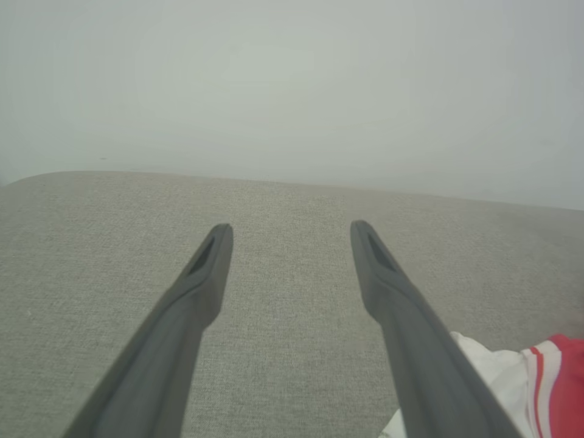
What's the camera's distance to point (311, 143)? 23.3 inches
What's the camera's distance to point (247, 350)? 8.6 inches
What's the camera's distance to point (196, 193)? 16.1 inches
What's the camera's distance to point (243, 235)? 12.9 inches
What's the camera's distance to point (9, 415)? 7.0 inches
